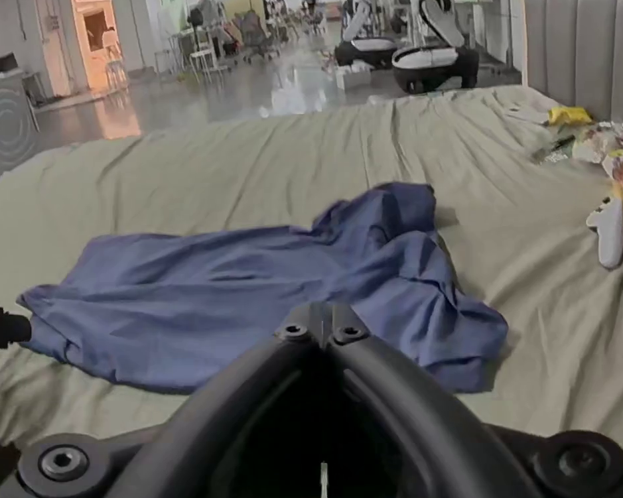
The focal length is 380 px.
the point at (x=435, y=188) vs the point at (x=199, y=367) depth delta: 24.3 cm
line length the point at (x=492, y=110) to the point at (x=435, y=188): 47.7 cm
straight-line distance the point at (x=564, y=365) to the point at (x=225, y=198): 62.8 cm
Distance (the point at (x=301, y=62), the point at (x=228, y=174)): 496.7 cm
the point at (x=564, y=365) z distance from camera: 32.3 cm
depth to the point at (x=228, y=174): 82.1 cm
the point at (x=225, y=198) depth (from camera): 73.0 cm
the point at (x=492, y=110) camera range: 91.6 cm
